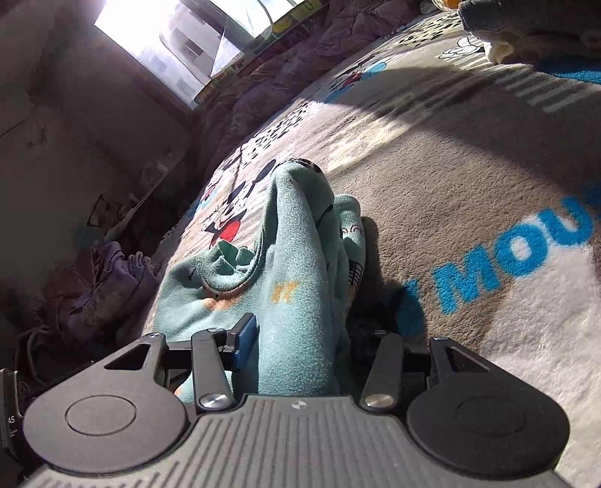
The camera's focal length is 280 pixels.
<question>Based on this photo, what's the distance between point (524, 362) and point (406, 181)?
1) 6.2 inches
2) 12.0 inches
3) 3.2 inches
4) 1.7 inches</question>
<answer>1)</answer>
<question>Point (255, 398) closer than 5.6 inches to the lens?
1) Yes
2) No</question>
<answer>1)</answer>
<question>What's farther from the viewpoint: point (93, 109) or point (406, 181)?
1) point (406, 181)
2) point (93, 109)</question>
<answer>2)</answer>
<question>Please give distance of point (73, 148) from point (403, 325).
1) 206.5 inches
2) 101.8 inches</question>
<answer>2)</answer>
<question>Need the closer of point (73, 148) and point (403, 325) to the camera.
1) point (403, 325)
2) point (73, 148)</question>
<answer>1)</answer>
